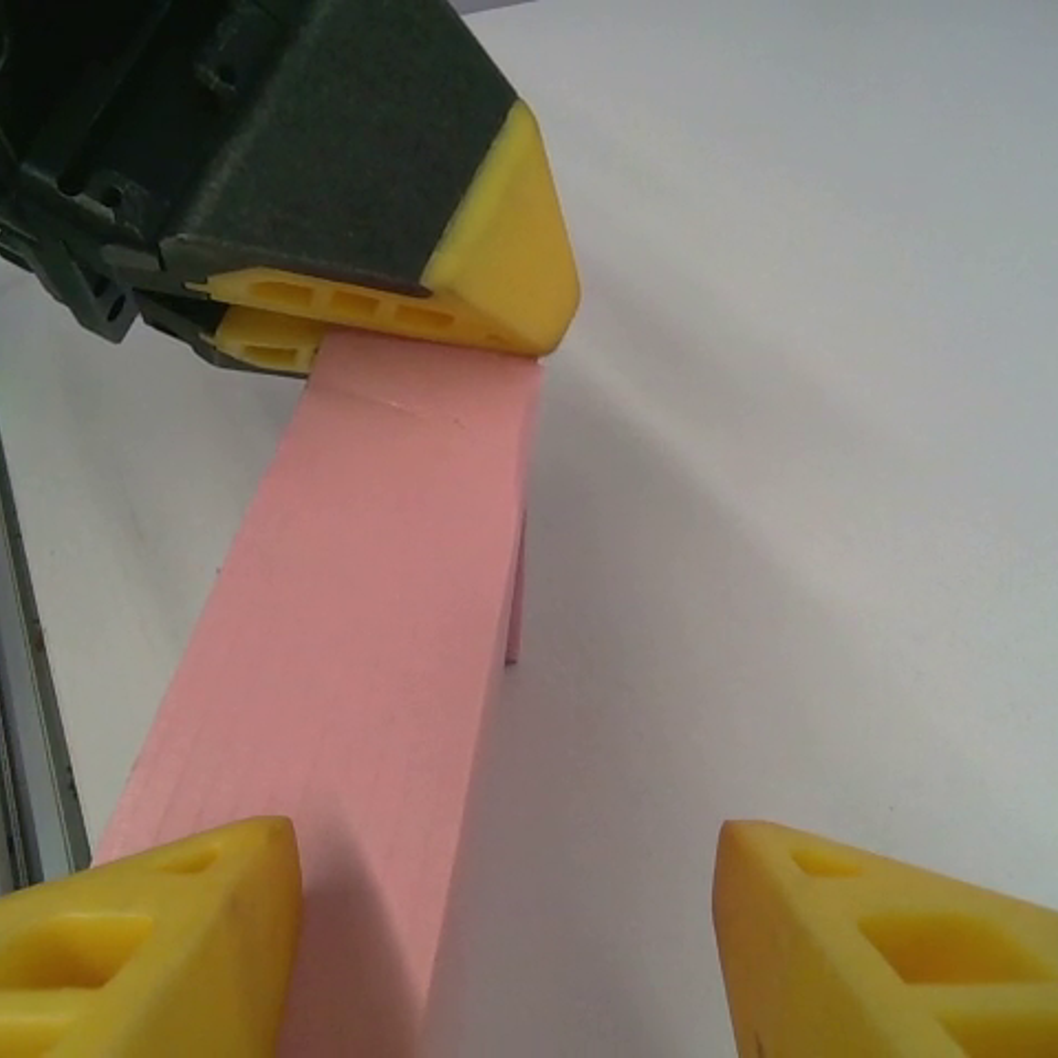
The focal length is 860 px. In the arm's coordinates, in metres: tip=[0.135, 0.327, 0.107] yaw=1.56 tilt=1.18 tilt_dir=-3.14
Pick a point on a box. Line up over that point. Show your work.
Box: at (375, 638)
Where the gripper would land: (537, 1045)
Offset right in the image ≈ -0.019 m
Offset up in the image ≈ 0.032 m
Image right, in the arm's axes = (cos(yaw), sin(yaw)) = (cos(1.56), sin(1.56)) = (0.011, 1.000)
Image up, in the arm's axes = (-sin(yaw), cos(yaw)) = (-1.000, 0.011)
Move = offset right × image right + offset up × image up = -0.019 × (0.011, 1.000) + 0.032 × (-1.000, 0.011) = (-0.032, -0.019) m
Target = tip + move = (0.135, 0.327) + (-0.032, -0.019) = (0.103, 0.308) m
Length of the move = √((-0.032)² + (-0.019)²) = 0.037 m
Lined up already (within 0.02 m)? 0.037 ≥ 0.02, so no
